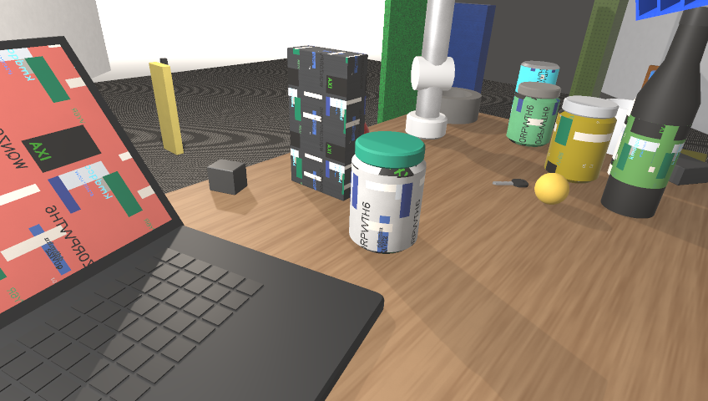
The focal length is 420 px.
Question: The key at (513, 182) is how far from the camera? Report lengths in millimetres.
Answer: 581mm

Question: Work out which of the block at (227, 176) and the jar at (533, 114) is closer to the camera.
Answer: the block

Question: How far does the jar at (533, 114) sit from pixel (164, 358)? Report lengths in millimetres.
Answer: 643mm

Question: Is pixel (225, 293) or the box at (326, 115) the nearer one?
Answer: pixel (225, 293)

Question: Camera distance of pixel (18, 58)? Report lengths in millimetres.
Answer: 364mm

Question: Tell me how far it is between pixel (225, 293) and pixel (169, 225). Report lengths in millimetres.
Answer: 126mm

